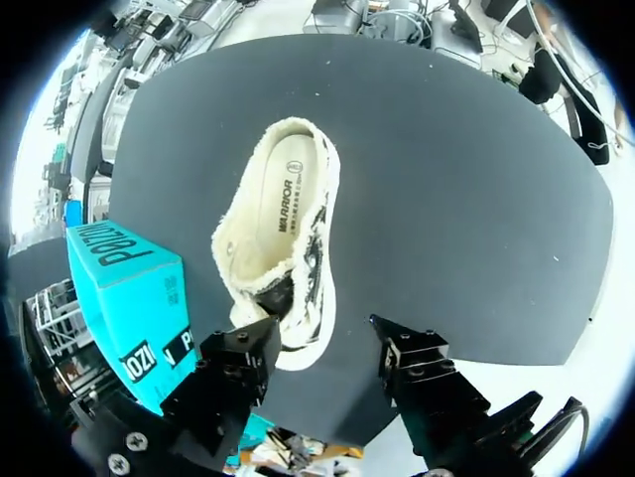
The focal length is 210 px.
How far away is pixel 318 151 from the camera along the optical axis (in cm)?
15.7

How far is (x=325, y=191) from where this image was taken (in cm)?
14.8

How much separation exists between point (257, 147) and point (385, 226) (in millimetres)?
143

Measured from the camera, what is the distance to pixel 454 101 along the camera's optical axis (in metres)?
0.16

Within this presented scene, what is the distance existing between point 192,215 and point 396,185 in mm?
266

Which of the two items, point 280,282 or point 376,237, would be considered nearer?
point 280,282

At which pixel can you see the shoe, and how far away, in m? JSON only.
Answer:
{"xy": [283, 239], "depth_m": 0.204}

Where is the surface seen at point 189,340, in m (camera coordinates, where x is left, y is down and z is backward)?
(0.245, 0.174, -0.295)

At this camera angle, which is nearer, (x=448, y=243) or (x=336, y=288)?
(x=448, y=243)

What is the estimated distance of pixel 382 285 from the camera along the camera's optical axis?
0.702ft

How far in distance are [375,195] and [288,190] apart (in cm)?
8.5

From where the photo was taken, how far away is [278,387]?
27.9cm

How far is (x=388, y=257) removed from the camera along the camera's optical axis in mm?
208

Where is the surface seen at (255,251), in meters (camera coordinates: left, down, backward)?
(0.062, 0.007, -0.185)

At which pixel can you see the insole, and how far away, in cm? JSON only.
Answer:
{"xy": [289, 194], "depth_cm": 19.2}

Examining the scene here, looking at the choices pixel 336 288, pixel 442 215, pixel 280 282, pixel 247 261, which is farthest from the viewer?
pixel 336 288

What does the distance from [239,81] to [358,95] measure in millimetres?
169

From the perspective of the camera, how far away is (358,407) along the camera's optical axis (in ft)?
0.83

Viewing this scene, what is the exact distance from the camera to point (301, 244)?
12.1 cm
